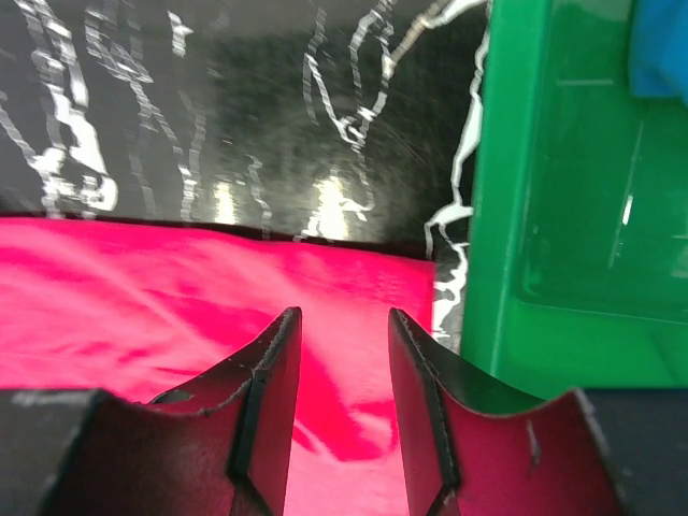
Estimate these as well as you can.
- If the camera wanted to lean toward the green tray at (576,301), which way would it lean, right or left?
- Right
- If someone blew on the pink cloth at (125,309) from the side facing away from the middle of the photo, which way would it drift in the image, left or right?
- Right
